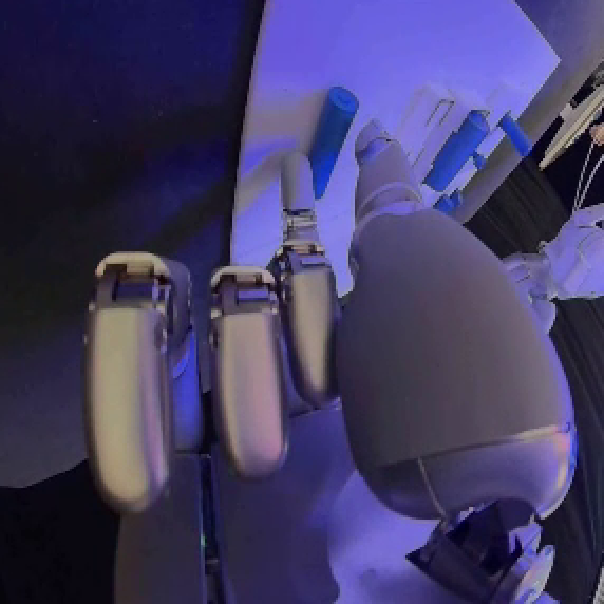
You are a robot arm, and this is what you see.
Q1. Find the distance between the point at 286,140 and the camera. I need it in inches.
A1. 4.9 inches

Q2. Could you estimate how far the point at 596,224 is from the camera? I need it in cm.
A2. 25.0 centimeters

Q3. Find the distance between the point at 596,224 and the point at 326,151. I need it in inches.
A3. 16.4 inches

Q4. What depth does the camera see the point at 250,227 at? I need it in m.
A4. 0.163 meters

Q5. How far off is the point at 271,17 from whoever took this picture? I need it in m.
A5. 0.074 meters

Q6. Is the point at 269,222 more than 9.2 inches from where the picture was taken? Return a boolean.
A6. false

